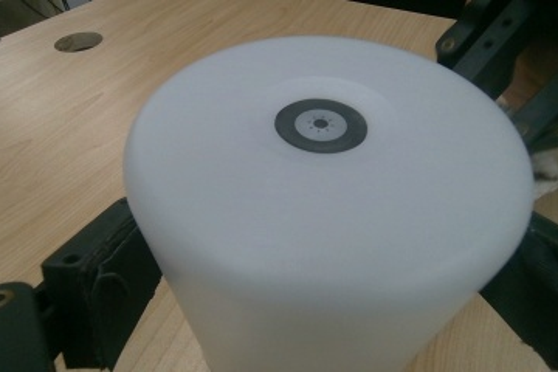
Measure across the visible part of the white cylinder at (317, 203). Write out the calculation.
Actual size ≈ 6.5 cm
Edge pixels: (129, 203), (532, 203)
Size in pixels = 532 - 129 = 403 px
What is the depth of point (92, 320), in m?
0.064
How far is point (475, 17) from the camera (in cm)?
13.4
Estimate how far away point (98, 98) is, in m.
0.288
